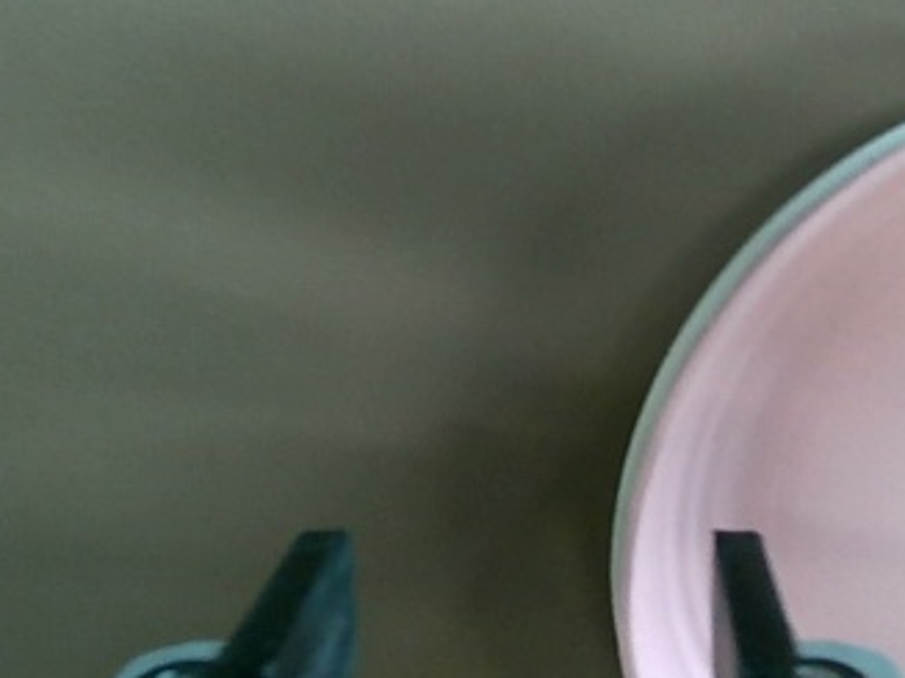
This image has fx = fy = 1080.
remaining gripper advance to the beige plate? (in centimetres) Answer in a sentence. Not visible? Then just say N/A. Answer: Measured along the approach axis, the fingertips are short of the beige plate by 5.0 cm.
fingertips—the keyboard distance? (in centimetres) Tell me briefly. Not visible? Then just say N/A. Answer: N/A
